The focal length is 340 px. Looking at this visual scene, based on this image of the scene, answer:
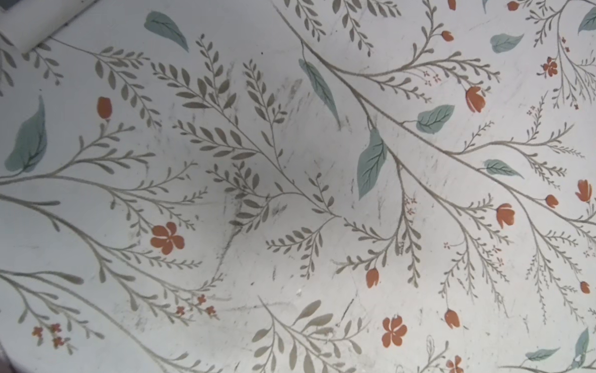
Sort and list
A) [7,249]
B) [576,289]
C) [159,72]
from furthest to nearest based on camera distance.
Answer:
[576,289]
[159,72]
[7,249]

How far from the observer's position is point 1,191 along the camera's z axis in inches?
6.37

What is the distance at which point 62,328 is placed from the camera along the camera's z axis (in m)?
0.154

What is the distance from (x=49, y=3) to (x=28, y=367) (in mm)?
144

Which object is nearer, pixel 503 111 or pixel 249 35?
pixel 249 35

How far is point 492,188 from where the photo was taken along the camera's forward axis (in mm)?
209

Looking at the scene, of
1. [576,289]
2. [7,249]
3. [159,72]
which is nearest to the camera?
[7,249]

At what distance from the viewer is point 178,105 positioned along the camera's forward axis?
18.3cm

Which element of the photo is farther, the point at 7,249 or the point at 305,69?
the point at 305,69

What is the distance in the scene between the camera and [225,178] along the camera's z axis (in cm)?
18.0

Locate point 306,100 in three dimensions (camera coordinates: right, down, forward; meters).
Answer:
(0.006, -0.044, 0.197)

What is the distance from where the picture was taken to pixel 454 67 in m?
0.221

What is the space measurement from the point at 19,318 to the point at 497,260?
24.9 centimetres

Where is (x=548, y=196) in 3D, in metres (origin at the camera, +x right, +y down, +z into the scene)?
(0.174, 0.006, 0.217)

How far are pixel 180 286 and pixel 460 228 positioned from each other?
16.2 centimetres

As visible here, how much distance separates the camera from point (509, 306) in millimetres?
196

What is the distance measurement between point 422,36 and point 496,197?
108 mm

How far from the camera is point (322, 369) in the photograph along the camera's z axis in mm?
169

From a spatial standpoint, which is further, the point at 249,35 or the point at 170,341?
the point at 249,35

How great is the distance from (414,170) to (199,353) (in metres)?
0.150

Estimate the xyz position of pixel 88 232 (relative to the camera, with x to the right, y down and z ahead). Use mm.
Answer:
(-93, 20, 164)

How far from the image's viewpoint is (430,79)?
21.5 centimetres

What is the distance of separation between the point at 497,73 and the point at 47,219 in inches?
10.58
